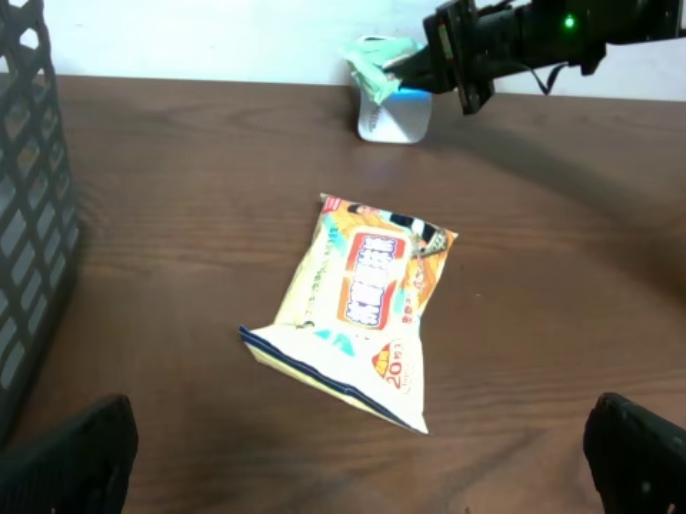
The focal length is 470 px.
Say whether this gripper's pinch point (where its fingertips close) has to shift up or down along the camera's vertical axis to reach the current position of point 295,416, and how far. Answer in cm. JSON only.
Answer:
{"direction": "down", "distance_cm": 7.3}

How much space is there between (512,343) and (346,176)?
0.248 metres

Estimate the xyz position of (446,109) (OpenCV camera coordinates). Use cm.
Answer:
(14.9, -21.3, 66.4)

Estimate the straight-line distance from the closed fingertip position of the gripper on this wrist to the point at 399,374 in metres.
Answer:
0.237

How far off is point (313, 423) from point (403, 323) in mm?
98

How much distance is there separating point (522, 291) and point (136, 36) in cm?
53.7

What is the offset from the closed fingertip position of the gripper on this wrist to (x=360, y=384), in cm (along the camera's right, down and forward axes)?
(1.1, 5.1, 21.2)

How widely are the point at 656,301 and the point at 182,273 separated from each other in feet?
1.450

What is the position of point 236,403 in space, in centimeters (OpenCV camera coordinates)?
(-7.1, 9.8, 31.2)

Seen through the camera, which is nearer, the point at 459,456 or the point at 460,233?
the point at 459,456

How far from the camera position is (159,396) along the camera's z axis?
1.007ft

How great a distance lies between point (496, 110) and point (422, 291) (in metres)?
0.432

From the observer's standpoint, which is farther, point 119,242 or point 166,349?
point 119,242

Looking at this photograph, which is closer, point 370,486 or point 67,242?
point 370,486

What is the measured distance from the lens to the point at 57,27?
548 millimetres

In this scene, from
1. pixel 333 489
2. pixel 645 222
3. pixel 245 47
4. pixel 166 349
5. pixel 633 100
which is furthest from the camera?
pixel 633 100

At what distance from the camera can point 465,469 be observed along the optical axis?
0.996 ft

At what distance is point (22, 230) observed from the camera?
0.259m

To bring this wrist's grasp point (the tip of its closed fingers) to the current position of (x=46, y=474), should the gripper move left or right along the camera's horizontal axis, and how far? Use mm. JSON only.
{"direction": "left", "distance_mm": 46}

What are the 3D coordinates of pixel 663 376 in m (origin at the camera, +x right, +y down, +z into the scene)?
(0.269, 0.100, 0.379)

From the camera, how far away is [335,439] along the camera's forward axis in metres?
0.305

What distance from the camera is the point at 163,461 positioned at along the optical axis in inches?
10.95

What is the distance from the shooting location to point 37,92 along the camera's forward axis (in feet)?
0.863

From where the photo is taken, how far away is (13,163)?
24.0 cm

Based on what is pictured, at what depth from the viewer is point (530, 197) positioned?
0.536 m

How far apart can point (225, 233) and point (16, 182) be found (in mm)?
188

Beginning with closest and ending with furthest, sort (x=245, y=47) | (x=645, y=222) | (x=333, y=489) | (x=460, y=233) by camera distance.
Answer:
1. (x=333, y=489)
2. (x=460, y=233)
3. (x=645, y=222)
4. (x=245, y=47)
